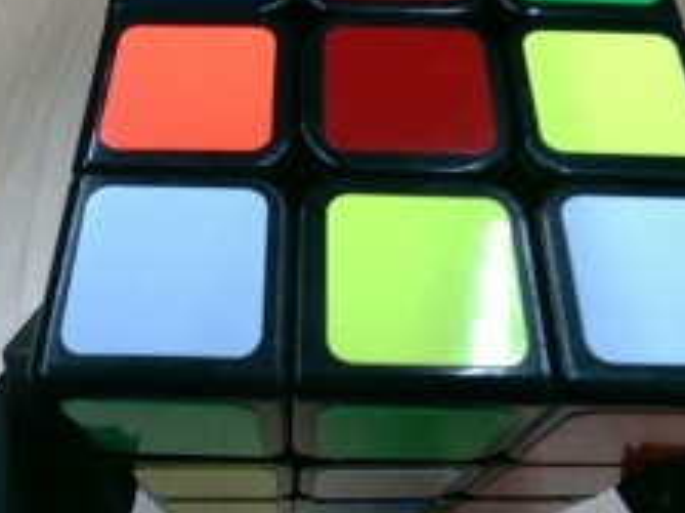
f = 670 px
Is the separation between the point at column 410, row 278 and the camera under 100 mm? yes
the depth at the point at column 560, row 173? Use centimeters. about 7.0 cm
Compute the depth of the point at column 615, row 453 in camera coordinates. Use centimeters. about 7.4 cm
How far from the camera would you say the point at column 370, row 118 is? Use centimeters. about 7.2 cm
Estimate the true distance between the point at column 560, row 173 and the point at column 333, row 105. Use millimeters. about 25 mm
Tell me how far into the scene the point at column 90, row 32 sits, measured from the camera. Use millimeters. about 209 mm
